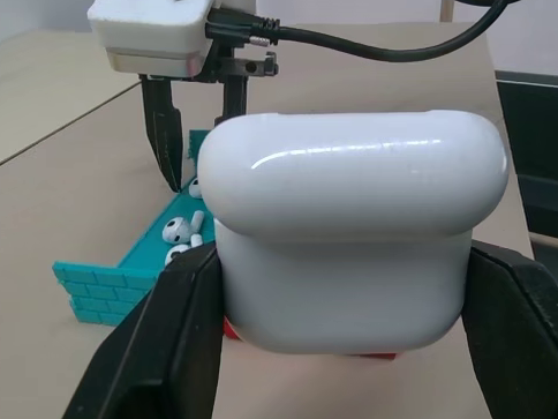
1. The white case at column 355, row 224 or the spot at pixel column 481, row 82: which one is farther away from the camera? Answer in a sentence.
The spot at pixel column 481, row 82 is deeper.
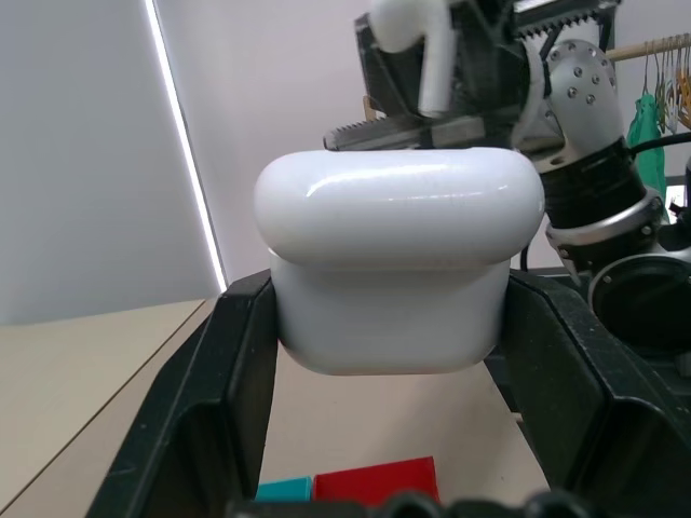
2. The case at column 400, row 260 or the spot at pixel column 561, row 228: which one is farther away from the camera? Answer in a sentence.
The spot at pixel column 561, row 228 is deeper.
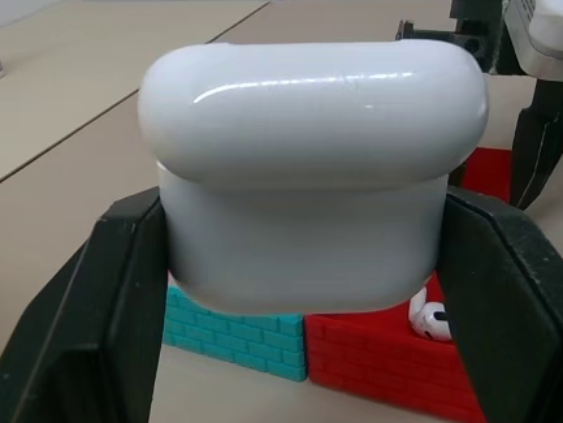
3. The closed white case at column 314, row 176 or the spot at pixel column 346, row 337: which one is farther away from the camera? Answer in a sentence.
The spot at pixel column 346, row 337 is deeper.
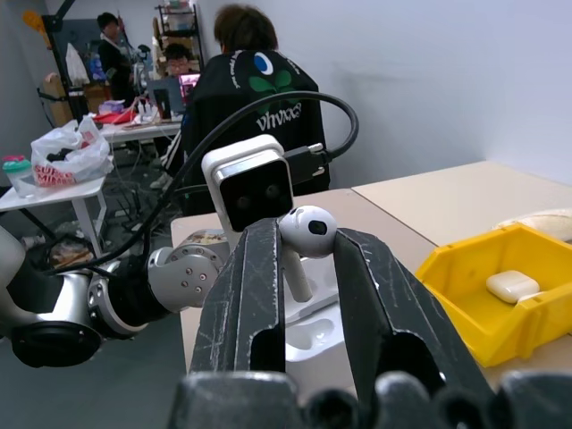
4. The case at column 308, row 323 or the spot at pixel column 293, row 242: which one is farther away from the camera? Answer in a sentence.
The case at column 308, row 323 is deeper.
